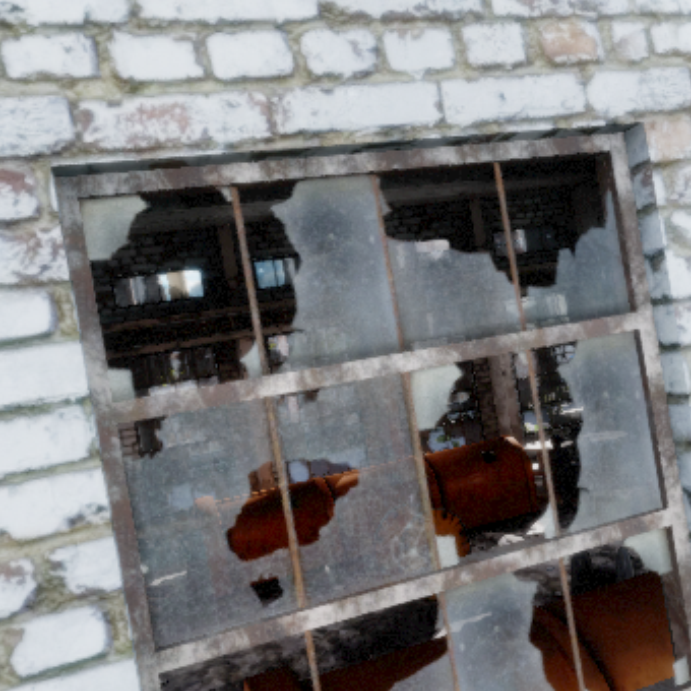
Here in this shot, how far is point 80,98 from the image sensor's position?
102 inches

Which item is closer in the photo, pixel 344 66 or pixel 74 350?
pixel 74 350

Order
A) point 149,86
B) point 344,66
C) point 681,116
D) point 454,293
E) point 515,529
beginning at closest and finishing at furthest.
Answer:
point 149,86, point 344,66, point 681,116, point 515,529, point 454,293

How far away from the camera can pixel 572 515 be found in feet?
60.1

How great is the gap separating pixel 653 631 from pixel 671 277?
5.45 m

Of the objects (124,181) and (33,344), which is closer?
(33,344)

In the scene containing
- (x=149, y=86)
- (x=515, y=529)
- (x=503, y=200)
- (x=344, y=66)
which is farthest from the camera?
(x=503, y=200)

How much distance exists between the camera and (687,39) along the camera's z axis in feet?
11.8

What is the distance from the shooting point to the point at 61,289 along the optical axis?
8.30 feet

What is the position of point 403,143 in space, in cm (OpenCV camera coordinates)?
(26, -95, 309)

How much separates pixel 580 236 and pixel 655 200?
22721mm

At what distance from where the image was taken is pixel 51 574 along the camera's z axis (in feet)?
8.06

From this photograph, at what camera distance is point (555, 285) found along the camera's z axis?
2379 cm

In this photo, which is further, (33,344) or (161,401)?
(161,401)

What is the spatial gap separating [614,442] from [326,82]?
67.9 ft

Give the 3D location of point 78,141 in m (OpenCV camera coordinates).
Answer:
(-1.08, -0.82, 2.58)

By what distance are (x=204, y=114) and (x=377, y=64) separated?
85cm

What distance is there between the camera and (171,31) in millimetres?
2728

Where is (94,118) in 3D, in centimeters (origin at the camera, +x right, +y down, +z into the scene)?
(-102, -91, 261)

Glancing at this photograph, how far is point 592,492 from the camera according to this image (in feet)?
64.1

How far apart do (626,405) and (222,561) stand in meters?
15.4

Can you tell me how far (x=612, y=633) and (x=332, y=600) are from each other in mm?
5565

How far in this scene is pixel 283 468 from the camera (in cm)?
2125
